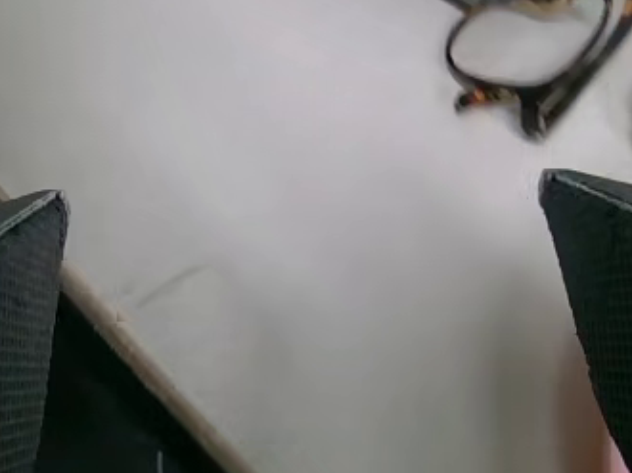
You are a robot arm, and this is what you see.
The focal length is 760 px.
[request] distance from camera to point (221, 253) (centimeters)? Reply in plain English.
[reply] Its depth is about 19.6cm.
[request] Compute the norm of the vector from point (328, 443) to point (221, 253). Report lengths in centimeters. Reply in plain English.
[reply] About 5.4cm, straight-line.
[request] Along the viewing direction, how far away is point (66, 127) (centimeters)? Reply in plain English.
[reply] Approximately 20.9cm.
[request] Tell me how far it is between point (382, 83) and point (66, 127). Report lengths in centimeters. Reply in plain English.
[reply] I'd say 9.6cm.
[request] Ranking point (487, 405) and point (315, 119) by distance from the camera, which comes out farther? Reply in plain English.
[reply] I think point (315, 119).
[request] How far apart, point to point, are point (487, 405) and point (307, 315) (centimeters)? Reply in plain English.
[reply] Straight line: 4.7cm.
